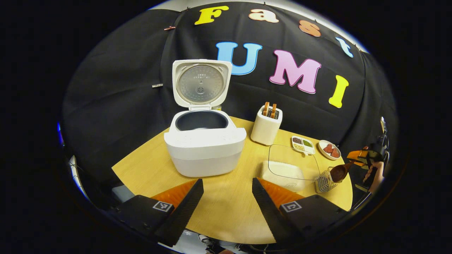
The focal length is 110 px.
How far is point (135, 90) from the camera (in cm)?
59.4
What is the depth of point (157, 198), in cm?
7.6
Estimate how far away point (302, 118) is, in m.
0.68
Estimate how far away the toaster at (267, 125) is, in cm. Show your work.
Real size ≈ 12.2 cm
Endpoints: (254, 121), (279, 129)
Apparent size = √((279 - 254)² + (129 - 121)²) = 26 px
Distance from the camera = focal length × real size / apparent size = 110 × 12.2 / 26 = 51.6 cm
